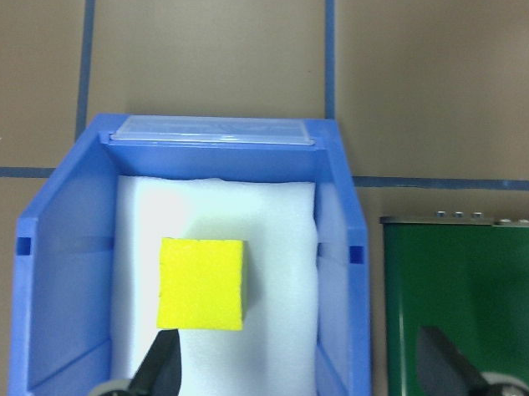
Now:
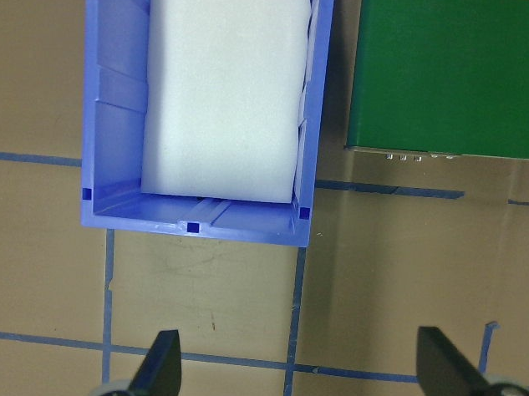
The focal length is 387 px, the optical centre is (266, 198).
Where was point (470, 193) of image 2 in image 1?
out of view
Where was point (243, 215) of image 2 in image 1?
out of view
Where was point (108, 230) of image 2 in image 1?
out of view
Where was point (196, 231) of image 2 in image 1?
out of view
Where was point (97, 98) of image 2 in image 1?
out of view
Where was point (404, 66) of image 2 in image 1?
[451, 322]
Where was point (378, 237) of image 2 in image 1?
out of view
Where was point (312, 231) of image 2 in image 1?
out of view
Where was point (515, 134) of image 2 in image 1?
out of view
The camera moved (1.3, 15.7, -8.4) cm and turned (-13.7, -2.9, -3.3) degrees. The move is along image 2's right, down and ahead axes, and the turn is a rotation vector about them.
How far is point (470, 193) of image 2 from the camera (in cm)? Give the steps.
Same point in image 1: out of view, so can't triangulate
Estimated depth ≈ 45.9 cm
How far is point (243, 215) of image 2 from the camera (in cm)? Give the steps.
Same point in image 1: out of view, so can't triangulate
Estimated depth ≈ 39.6 cm
